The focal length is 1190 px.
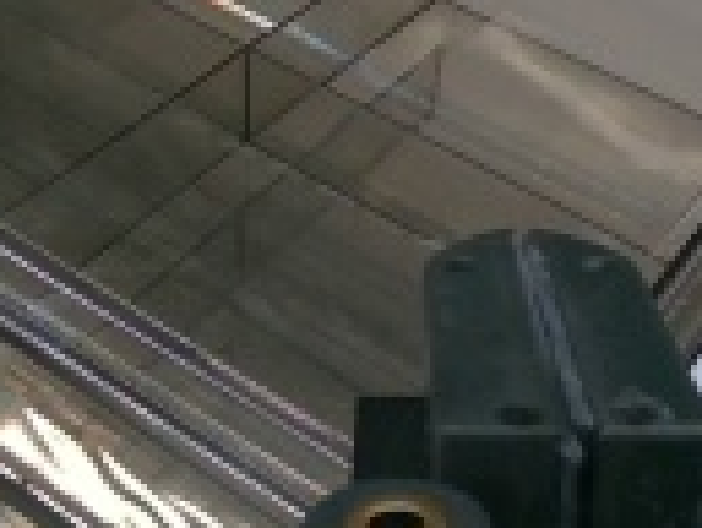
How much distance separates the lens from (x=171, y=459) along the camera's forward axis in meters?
0.103

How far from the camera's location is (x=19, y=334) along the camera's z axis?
12.0 cm

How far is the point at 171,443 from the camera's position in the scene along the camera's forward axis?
0.324 feet

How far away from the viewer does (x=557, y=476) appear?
2.99 inches

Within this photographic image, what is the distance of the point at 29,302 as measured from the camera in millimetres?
119

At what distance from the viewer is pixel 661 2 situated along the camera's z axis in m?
0.200

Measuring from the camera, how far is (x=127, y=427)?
10.6 centimetres
